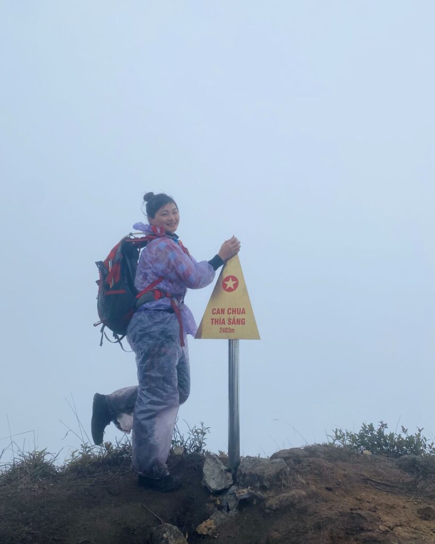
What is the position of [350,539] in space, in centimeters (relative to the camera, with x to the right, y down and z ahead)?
(79, 159, 324)

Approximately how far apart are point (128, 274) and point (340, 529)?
259cm

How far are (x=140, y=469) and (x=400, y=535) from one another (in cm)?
209

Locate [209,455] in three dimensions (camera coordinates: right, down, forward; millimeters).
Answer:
(-72, 1546, 4590)

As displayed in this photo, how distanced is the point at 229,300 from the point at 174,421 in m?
1.10

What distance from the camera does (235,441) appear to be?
14.7 feet

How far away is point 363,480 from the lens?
4.28m

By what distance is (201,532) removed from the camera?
3836 mm

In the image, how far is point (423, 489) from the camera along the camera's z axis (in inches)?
166

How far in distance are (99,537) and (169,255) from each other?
2.17m

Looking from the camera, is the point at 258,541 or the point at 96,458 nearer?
the point at 258,541

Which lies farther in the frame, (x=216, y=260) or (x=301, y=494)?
(x=216, y=260)

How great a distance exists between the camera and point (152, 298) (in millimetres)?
4578

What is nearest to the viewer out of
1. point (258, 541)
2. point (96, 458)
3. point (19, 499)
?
point (258, 541)

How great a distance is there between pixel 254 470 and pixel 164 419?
82 centimetres

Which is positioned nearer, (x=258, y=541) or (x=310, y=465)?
(x=258, y=541)

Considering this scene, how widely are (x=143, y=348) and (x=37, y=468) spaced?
4.82 ft

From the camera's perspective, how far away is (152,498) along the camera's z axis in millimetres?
4332

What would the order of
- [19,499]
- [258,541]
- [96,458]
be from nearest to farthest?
[258,541] → [19,499] → [96,458]

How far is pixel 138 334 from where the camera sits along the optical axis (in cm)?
455

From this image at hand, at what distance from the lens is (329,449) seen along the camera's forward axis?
5.14m

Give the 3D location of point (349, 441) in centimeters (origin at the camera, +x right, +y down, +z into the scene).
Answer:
(132, 170, 545)

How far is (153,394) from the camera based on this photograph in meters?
4.43
